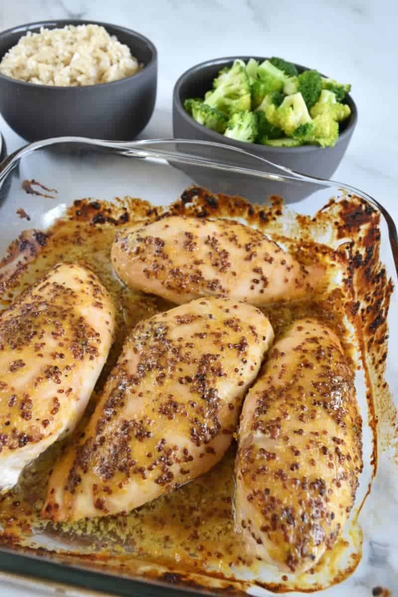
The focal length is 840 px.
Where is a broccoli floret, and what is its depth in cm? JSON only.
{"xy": [230, 90], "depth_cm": 63.8}
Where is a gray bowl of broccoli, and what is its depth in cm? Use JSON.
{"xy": [266, 117], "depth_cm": 61.2}
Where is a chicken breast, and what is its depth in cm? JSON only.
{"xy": [298, 450], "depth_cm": 44.0}
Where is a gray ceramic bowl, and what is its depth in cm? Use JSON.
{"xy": [275, 154], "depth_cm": 57.9}
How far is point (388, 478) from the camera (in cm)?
46.3
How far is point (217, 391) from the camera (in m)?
0.468
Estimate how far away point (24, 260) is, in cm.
55.4
